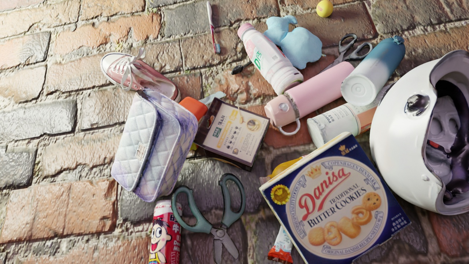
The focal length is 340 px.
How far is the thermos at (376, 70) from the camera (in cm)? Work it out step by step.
Edge pixels: (404, 39), (346, 102)
Physical size across the view ≈ 16.9 cm
Apparent size = sqrt((404 - 346)^2 + (102 - 39)^2) = 86 px
Depth = focal length * physical size / apparent size = 340 * 16.9 / 86 = 66.8 cm
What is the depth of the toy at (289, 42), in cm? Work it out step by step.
Edge pixels: (272, 16), (315, 61)
Physical size across the view ≈ 14.6 cm
Apparent size = sqrt((315 - 272)^2 + (61 - 16)^2) = 62 px
Depth = focal length * physical size / apparent size = 340 * 14.6 / 62 = 80.1 cm
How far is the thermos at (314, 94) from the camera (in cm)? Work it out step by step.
Edge pixels: (270, 120), (354, 68)
Physical size across the view ≈ 20.7 cm
Apparent size = sqrt((354 - 270)^2 + (120 - 68)^2) = 99 px
Depth = focal length * physical size / apparent size = 340 * 20.7 / 99 = 71.1 cm
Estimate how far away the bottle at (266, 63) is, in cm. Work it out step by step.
Edge pixels: (242, 24), (291, 87)
Physical size across the view ≈ 18.1 cm
Apparent size = sqrt((291 - 242)^2 + (87 - 24)^2) = 80 px
Depth = focal length * physical size / apparent size = 340 * 18.1 / 80 = 76.9 cm
